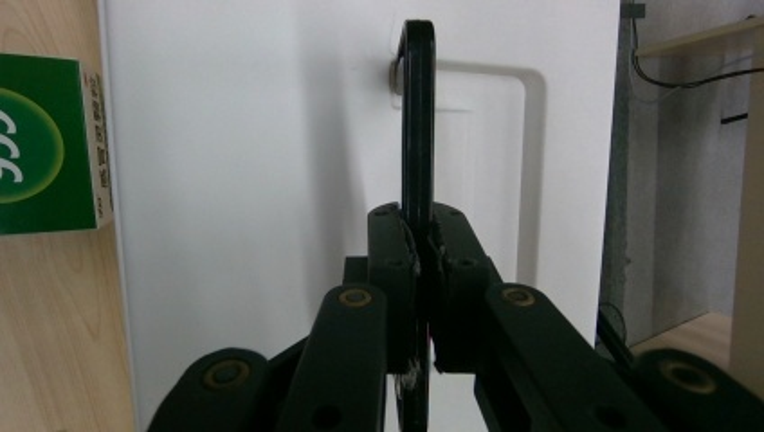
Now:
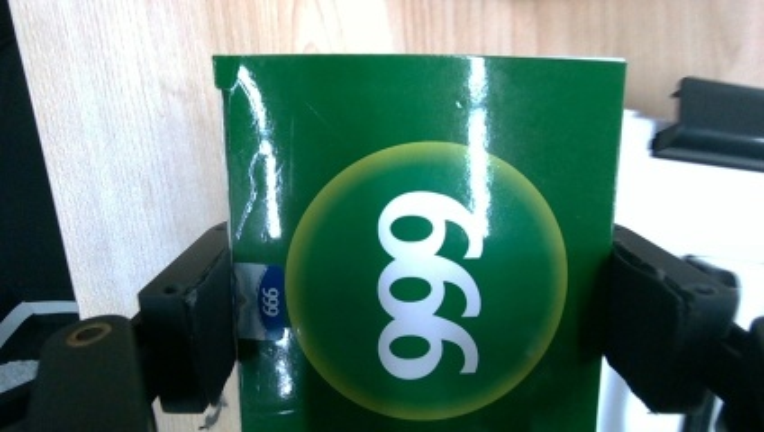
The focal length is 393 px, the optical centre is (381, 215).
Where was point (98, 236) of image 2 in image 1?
out of view
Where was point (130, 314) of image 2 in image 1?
out of view
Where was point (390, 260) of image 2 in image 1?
out of view
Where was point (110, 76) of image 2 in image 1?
out of view
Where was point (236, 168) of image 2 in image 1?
out of view
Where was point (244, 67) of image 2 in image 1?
out of view
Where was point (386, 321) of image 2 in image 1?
out of view
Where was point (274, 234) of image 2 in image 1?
out of view
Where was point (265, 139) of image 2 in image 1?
out of view
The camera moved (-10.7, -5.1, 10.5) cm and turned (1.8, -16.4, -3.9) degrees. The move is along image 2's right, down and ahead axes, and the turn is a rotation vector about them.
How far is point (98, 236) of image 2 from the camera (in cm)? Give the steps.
In image 1: out of view, so can't triangulate
Depth by eye ≈ 18.4 cm
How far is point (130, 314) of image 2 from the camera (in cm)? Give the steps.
In image 1: out of view, so can't triangulate
Depth by eye ≈ 18.9 cm
